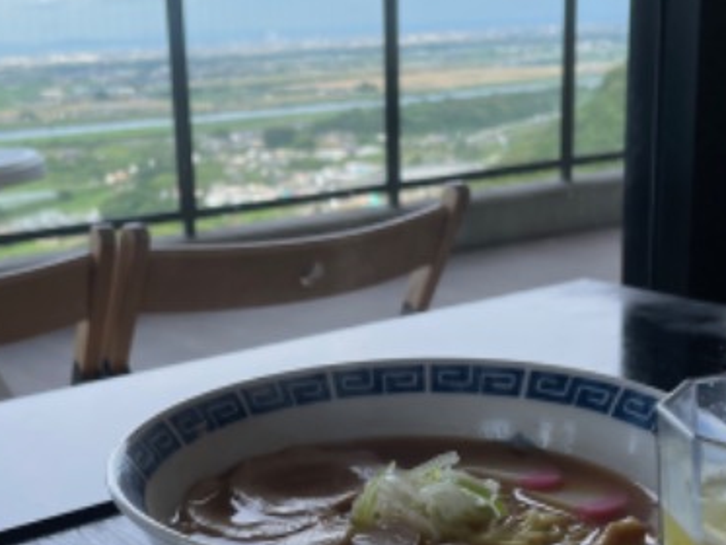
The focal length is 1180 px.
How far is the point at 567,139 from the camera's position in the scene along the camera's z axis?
5.01 m

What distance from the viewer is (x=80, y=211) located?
378 cm

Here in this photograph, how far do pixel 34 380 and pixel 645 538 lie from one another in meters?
2.74

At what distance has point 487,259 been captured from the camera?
4489mm

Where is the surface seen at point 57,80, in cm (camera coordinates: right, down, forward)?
(-98, -62, 379)

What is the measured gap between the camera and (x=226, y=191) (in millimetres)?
4111

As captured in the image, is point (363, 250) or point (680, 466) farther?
point (363, 250)

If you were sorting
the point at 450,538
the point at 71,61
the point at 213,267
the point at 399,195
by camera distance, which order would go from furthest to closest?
the point at 399,195 → the point at 71,61 → the point at 213,267 → the point at 450,538

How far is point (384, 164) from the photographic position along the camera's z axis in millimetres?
4505

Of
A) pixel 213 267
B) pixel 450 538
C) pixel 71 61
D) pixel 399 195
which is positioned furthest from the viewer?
pixel 399 195

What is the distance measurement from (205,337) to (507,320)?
7.92ft

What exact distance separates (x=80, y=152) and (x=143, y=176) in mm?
230

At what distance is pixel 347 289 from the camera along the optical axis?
1331 mm

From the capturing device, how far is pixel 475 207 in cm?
467

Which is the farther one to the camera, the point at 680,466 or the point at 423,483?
the point at 423,483

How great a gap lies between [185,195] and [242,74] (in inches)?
18.3

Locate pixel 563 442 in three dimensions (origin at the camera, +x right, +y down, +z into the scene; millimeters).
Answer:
(97, 83, 585)

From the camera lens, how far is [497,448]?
23.5 inches

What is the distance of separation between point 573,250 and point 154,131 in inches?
66.0

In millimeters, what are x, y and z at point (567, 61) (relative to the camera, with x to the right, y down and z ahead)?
(805, -835, 4882)

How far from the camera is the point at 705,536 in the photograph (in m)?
0.37

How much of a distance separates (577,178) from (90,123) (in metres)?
2.12

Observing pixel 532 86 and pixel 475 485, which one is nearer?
pixel 475 485
